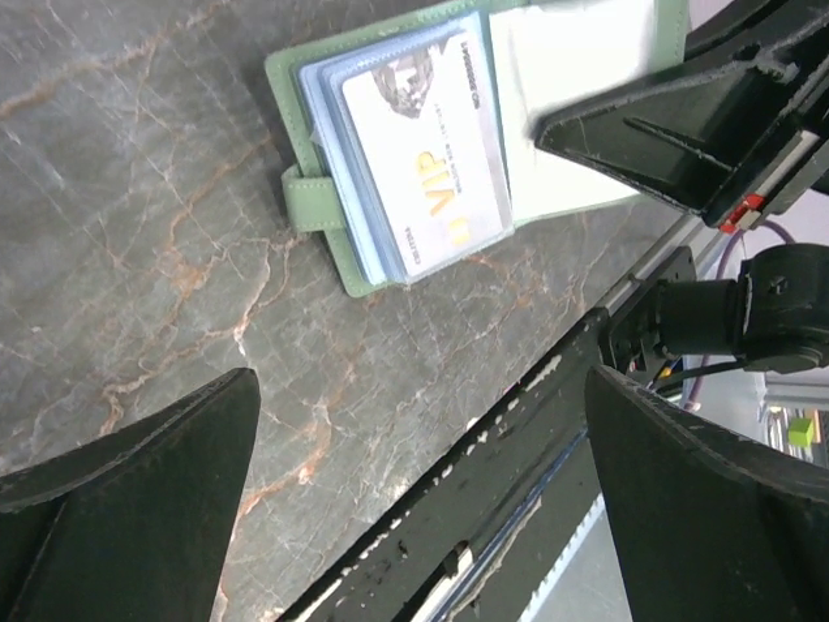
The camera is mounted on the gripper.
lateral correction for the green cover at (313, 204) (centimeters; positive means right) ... -4.2
